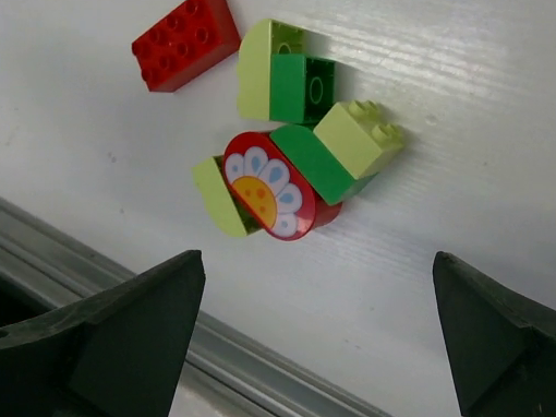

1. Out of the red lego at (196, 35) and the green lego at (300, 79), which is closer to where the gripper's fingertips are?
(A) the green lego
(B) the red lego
(A)
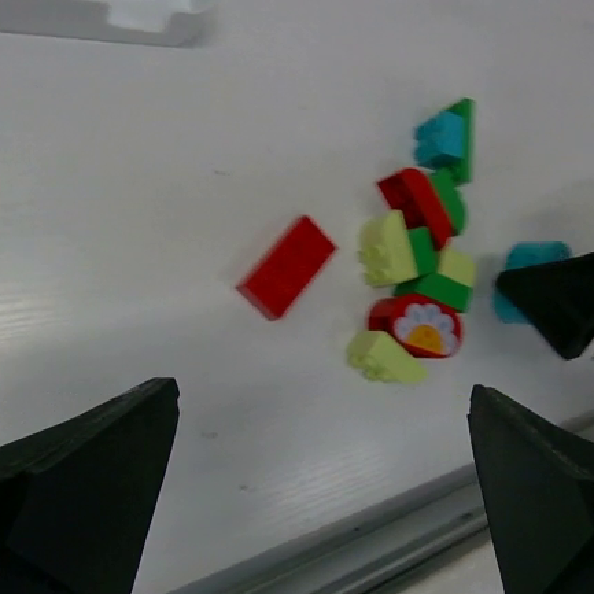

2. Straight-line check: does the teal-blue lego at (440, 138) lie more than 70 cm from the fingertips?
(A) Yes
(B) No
(B)
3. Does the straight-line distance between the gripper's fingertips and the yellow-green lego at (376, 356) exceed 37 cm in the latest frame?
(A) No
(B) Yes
(A)
